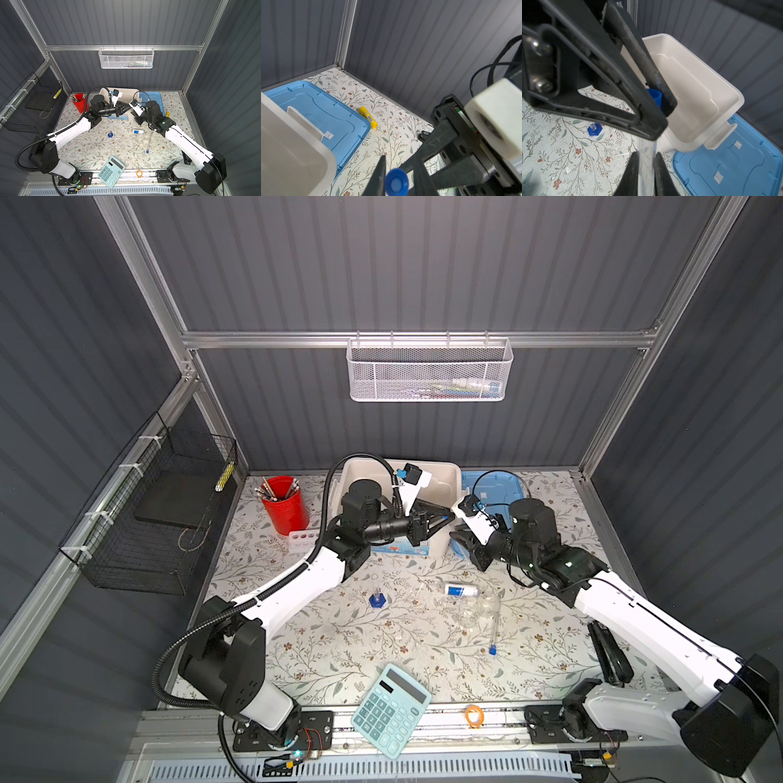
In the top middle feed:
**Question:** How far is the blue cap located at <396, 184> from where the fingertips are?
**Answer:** 0.6 inches away.

